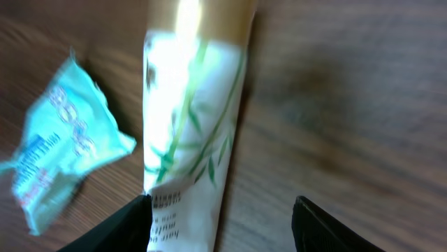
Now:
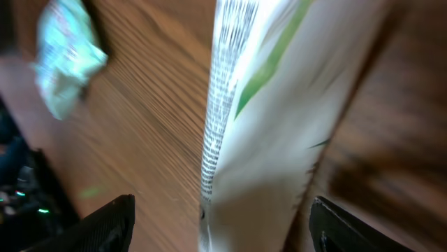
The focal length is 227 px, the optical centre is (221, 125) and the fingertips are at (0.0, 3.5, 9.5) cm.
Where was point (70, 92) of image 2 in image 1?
[63, 193]
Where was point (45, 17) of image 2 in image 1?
[38, 106]
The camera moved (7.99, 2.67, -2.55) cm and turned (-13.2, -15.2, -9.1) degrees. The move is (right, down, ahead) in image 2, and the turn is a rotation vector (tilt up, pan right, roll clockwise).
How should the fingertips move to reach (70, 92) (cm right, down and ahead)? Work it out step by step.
Match in image 1: (63, 193)
Lens distortion: small
With the camera's turn undone = (63, 193) rotated by (13.2, 15.2, 9.1) degrees = (139, 116)
Disparity in x = 139 − 70 = 69 px
Pixels from centre = 139 − 221 = -82 px
Depth = (focal length × move right − pixels from centre × move ahead) / disparity = (227 × 7.99 − (-82) × (-2.55)) / 69 = (1813.73 − 209.1) / 69 = 1604.63 / 69 = 23.3 cm
Right of the camera ≈ -15.7 cm
Down from the camera ≈ -3.4 cm
From the fingertips = (right, down, depth) − fingertips = (-15.7, -3.4, 23.3) − (0.0, 3.5, 9.5) = (-15.7, -6.9, 13.8) cm
Is that point where the fingertips would close? no
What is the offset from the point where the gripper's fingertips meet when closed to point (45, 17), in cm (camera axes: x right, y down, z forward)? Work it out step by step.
Match in image 1: (38, 106)
Lens distortion: small
With the camera's turn undone = (38, 106) rotated by (13.2, 15.2, 9.1) degrees = (123, 37)
Disparity in x = 123 − 45 = 78 px
Pixels from centre = 123 − 221 = -98 px
Depth = (focal length × move right − pixels from centre × move ahead) / disparity = (227 × 7.99 − (-98) × (-2.55)) / 78 = (1813.73 − 249.9) / 78 = 1563.83 / 78 = 20.0 cm
Right of the camera ≈ -15.7 cm
Down from the camera ≈ -9.5 cm
From the fingertips = (right, down, depth) − fingertips = (-15.7, -9.5, 20.0) − (0.0, 3.5, 9.5) = (-15.7, -13.0, 10.5) cm
Is that point where the fingertips would close? no
